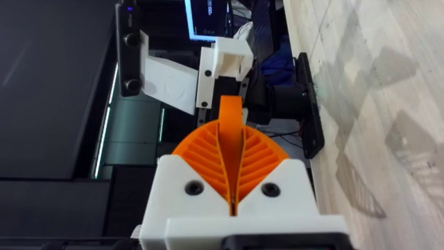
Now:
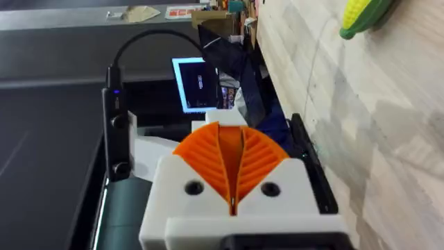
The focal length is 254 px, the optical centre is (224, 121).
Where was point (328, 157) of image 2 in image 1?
[325, 97]
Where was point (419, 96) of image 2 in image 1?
[420, 48]
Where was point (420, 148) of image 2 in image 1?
[407, 96]
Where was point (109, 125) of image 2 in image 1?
[122, 42]
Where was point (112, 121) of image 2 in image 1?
[124, 39]
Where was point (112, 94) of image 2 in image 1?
[126, 11]
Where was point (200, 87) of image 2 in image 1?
[209, 13]
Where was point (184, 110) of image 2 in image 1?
[191, 37]
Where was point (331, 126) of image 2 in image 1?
[335, 69]
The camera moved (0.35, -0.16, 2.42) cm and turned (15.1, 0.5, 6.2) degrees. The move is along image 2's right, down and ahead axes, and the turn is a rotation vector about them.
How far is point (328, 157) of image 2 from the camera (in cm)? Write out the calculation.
Match in image 1: (325, 97)
Lens distortion: small
Corrected for the turn = (325, 97) rotated by (-15.1, -0.5, -6.2) degrees = (323, 153)
Disparity in x = 323 - 328 = -5 px, too small to triangulate
Depth by eye ≈ 37.9 cm
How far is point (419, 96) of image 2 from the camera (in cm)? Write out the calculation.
Match in image 1: (420, 48)
Lens distortion: small
Corrected for the turn = (420, 48) rotated by (-15.1, -0.5, -6.2) degrees = (402, 98)
Disparity in x = 402 - 419 = -17 px
Pixels from centre = 402 - 224 = 178 px
Depth = (focal length · move right - pixels from centre · move ahead) / disparity = (254 · 0.35 - 178 · 2.42) / (-17) = (88.9 - 430.76) / (-17) = -341.86 / (-17) = 20.1 cm
